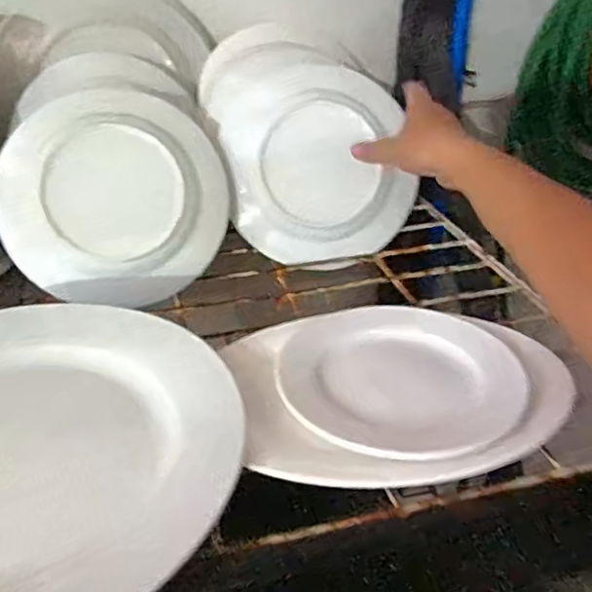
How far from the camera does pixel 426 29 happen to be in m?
0.743

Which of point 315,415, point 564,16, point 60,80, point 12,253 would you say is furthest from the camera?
point 564,16

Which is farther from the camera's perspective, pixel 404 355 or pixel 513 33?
pixel 513 33

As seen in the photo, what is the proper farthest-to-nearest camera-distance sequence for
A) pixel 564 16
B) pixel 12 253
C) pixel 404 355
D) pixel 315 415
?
1. pixel 564 16
2. pixel 12 253
3. pixel 404 355
4. pixel 315 415

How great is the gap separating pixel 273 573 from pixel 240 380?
360 millimetres

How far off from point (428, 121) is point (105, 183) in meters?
0.278

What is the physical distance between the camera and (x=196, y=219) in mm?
535

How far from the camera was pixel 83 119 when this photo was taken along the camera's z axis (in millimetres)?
512

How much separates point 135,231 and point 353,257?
215 mm

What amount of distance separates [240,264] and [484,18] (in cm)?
54.0

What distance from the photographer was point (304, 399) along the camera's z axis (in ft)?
1.171

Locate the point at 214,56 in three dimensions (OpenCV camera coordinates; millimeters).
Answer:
(-95, -279, 688)

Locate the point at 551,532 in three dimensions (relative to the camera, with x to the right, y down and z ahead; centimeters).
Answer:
(26.8, 24.8, 61.9)

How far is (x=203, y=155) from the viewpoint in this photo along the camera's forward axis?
1.788 ft

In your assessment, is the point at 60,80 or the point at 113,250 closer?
the point at 113,250

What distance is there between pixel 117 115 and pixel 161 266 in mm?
138

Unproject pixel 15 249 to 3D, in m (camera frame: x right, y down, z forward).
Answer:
(-0.241, -0.040, 0.505)

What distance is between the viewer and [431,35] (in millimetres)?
740

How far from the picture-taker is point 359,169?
0.582m

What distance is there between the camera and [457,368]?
39.0 cm

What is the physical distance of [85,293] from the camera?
1.652 ft

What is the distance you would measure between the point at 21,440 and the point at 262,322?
219 mm

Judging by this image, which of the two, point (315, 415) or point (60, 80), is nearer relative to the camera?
point (315, 415)
